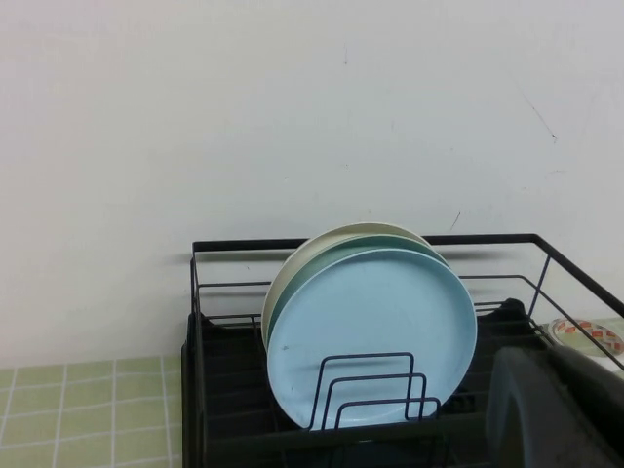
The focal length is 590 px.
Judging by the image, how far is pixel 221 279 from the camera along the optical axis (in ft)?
2.223

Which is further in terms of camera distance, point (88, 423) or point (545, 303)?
point (545, 303)

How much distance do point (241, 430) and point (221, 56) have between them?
0.359 metres

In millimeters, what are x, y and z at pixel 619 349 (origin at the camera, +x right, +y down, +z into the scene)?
(406, 140, 774)

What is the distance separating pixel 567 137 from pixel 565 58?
0.093 metres

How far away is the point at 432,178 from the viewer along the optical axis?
678 millimetres

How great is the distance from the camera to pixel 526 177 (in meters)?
0.700

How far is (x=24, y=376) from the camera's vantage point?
0.641 metres

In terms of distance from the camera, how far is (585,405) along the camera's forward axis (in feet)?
0.301

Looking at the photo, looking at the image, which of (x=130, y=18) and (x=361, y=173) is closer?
(x=130, y=18)

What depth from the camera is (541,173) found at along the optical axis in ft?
2.299

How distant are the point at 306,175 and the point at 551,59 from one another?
0.289m

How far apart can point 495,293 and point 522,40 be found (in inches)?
12.45

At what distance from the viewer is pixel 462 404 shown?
24.20 inches

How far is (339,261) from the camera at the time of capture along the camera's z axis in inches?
20.18

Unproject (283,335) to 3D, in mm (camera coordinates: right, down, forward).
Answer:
(-23, 85, 532)

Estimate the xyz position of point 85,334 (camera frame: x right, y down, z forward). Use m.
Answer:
(-0.251, 0.105, 0.668)

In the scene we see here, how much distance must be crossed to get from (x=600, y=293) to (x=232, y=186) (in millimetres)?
395

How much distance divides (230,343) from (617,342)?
508 millimetres

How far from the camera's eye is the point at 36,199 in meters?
0.589
